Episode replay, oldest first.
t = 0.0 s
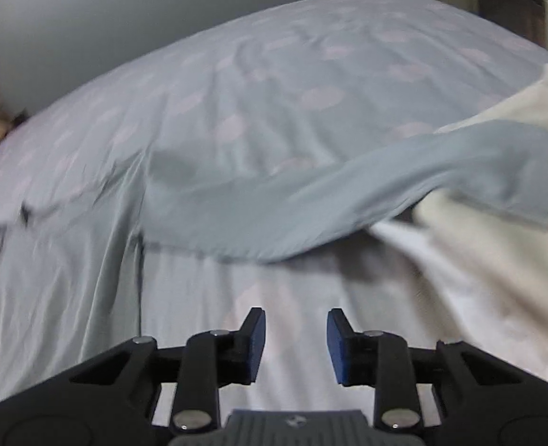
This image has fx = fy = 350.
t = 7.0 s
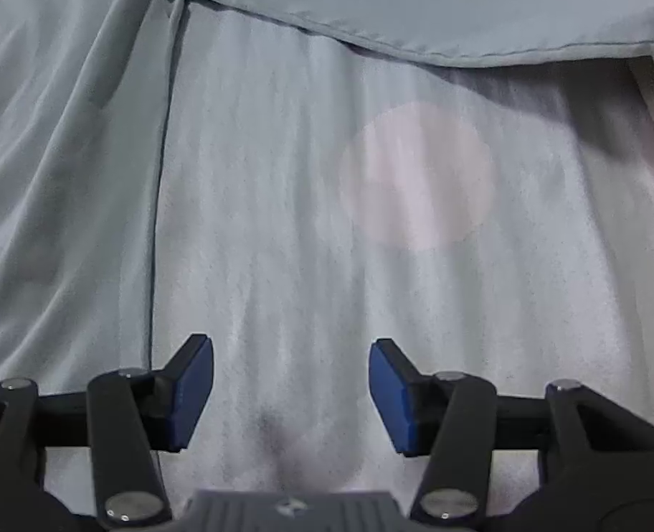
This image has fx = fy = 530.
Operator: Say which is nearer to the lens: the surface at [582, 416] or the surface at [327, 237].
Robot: surface at [582, 416]
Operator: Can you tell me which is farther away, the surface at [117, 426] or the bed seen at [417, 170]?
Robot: bed seen at [417, 170]
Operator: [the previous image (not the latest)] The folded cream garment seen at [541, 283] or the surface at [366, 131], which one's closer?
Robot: folded cream garment seen at [541, 283]
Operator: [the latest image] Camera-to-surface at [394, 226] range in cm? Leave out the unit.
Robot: 22.9
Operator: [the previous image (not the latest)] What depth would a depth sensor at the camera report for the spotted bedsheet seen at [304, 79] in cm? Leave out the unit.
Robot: 58.9
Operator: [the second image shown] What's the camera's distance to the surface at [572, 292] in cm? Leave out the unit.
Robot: 20.4
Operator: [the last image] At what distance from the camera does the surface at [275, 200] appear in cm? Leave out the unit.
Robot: 24.1
